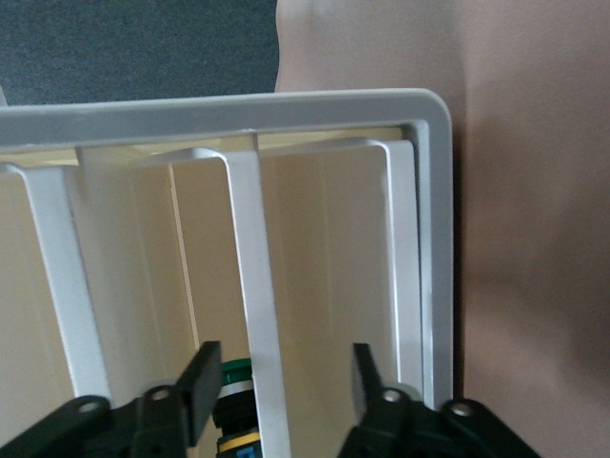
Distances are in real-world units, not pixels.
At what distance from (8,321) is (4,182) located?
8.3cm

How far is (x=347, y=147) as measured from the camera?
158mm

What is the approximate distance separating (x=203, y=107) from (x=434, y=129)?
0.093 metres

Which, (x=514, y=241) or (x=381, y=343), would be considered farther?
(x=381, y=343)

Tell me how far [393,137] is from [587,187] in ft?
0.246

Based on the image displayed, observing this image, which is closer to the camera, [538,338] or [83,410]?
[83,410]

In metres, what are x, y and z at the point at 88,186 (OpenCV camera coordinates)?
(-0.080, -0.016, 0.137)

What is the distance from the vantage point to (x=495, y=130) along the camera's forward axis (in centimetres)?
13.7

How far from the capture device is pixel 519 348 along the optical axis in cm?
13.6

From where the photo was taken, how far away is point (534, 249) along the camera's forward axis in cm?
12.5

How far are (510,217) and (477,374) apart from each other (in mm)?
73

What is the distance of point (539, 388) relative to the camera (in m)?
0.128

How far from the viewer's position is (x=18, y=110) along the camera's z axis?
0.379 feet

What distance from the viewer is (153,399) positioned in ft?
0.370

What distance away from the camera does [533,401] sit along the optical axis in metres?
0.132

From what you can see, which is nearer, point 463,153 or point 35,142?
point 35,142

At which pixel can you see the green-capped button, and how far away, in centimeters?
(231, 381), 21.0 centimeters

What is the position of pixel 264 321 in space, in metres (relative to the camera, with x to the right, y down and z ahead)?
(-0.017, 0.038, 0.151)
